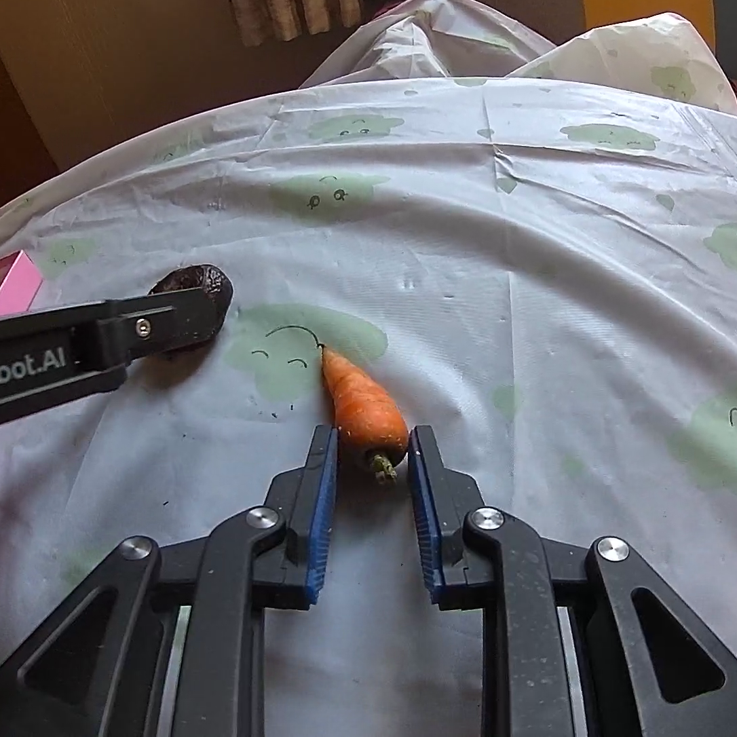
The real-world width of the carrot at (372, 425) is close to 0.7 in.
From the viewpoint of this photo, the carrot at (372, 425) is 4.5 in away.
